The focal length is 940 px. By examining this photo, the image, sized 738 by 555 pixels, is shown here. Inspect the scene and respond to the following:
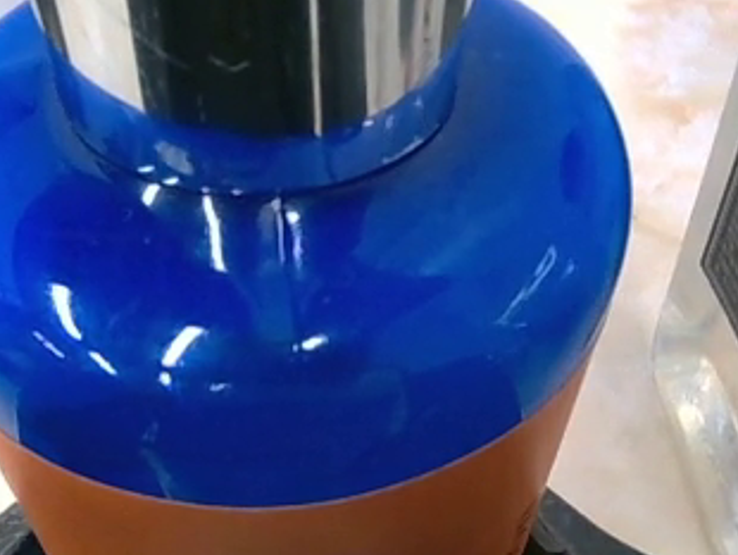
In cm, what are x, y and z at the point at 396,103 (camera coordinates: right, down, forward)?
(0.2, -1.0, 5.8)

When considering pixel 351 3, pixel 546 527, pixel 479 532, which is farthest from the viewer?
pixel 546 527

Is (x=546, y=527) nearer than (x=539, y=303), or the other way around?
(x=539, y=303)

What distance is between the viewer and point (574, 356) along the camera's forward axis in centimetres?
6.6

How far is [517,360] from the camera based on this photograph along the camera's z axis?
6.1 cm

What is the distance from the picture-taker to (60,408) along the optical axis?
0.06 m

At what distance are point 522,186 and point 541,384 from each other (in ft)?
0.04

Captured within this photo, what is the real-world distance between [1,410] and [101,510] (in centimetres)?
1.0

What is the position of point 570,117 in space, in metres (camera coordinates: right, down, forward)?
(0.014, -0.011, 0.068)

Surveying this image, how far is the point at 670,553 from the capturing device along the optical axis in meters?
0.19

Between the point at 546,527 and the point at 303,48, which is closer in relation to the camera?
the point at 303,48

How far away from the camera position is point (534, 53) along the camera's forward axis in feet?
0.23

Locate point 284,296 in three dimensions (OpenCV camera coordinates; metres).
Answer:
(-0.005, 0.001, 0.057)

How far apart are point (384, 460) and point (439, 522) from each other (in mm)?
11

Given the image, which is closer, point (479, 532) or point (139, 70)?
point (139, 70)

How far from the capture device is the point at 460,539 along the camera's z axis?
7.3 centimetres

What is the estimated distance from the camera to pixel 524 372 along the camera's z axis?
0.06 m

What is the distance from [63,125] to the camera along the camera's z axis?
0.06 meters

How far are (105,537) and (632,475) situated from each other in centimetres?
15.9

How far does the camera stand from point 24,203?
6.1 cm

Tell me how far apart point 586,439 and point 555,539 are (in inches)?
3.92

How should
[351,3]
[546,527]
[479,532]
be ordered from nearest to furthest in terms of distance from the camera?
[351,3] → [479,532] → [546,527]
